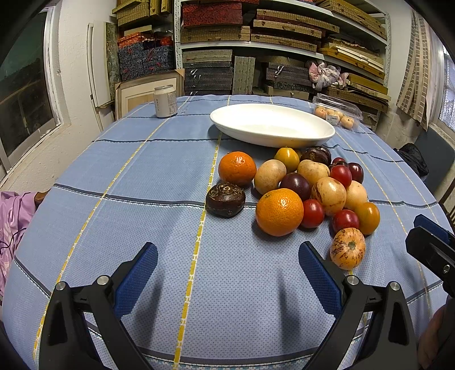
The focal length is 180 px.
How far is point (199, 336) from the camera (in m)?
0.10
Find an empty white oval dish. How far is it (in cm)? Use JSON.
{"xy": [271, 124], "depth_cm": 37.0}
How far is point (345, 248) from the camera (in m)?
0.13
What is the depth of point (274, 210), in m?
0.15
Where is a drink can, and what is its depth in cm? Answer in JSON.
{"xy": [165, 100], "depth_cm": 40.3}
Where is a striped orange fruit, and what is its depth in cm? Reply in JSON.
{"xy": [347, 248], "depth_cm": 12.8}
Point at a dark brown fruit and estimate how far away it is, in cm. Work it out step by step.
Pixel: (225, 199)
Edge pixels: (206, 194), (244, 205)
Size in pixels = √((244 − 206)² + (205 − 194)²) = 40 px
True size ≈ 4.2 cm
Depth = focal length × true size / size in pixels = 180 × 4.2 / 40 = 18.9 cm
